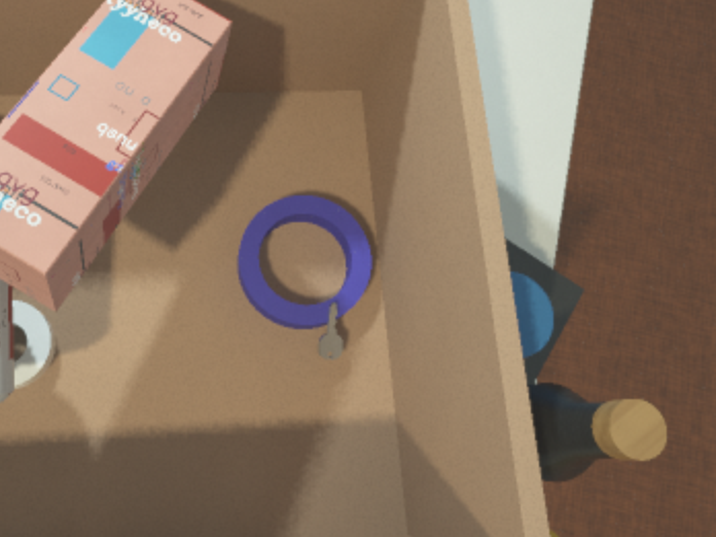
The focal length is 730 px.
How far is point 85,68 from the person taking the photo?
38.8cm

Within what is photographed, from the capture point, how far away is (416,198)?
1.707 ft

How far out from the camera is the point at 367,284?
0.620m

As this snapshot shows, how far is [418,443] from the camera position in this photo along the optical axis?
1.782 feet

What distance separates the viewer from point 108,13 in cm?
40.4

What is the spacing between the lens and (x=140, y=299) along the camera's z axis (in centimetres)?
57.7

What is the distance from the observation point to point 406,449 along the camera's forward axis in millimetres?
575

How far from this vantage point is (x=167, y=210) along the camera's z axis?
59.8 centimetres
